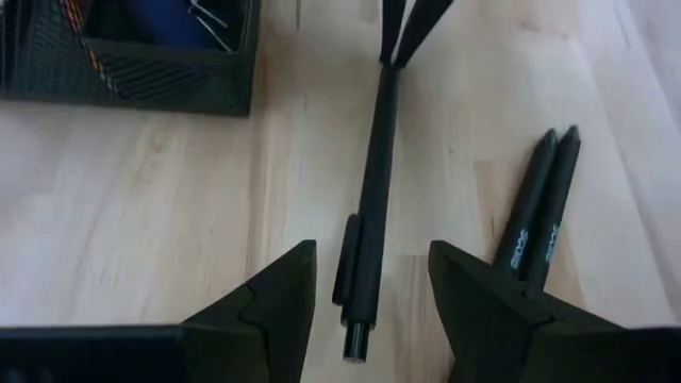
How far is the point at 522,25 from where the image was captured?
0.685 ft

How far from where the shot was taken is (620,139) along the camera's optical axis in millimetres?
188

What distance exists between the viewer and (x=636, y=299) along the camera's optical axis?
0.504ft

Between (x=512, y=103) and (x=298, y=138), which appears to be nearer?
(x=298, y=138)

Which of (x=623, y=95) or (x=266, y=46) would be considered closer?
(x=266, y=46)

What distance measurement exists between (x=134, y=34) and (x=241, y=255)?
0.094 metres

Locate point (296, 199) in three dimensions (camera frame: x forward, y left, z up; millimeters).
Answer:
(144, 20, -2)

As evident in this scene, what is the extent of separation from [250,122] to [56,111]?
0.256ft

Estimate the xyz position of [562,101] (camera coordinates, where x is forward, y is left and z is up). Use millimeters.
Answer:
(191, -122, 52)

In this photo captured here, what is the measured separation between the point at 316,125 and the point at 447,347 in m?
0.109

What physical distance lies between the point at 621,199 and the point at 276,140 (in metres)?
0.174

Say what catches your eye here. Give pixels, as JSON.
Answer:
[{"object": "thin black pen", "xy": [371, 182]}]

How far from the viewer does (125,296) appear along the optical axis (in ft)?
0.395

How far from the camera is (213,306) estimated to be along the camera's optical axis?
0.064m

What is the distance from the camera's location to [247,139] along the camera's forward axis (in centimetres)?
15.0

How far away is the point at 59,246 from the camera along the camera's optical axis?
12.3cm

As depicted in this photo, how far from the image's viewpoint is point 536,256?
14.4cm
